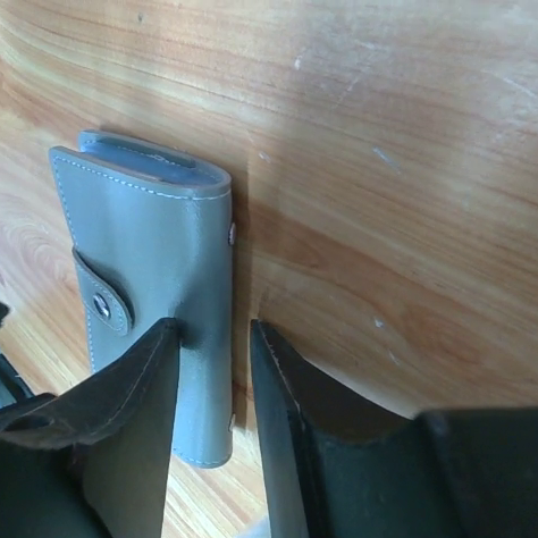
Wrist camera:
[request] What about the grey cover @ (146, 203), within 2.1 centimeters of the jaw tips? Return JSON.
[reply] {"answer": false}
